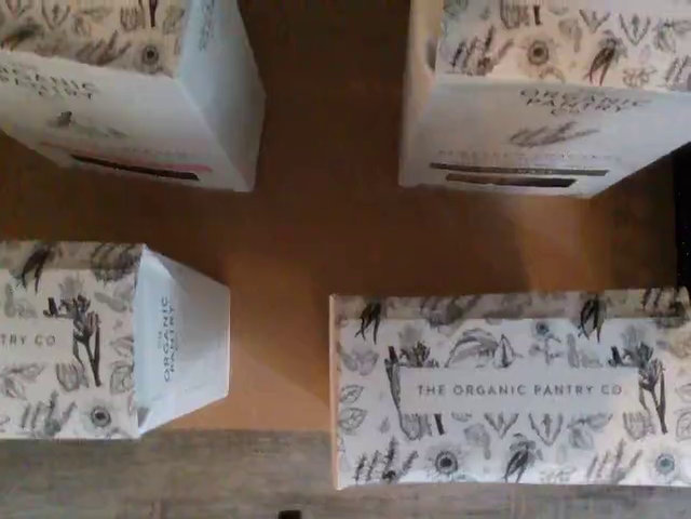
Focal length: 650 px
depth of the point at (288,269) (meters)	0.40
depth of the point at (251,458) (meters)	0.46
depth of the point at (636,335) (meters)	0.21
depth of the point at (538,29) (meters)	0.24
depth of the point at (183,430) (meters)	0.46
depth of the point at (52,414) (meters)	0.21
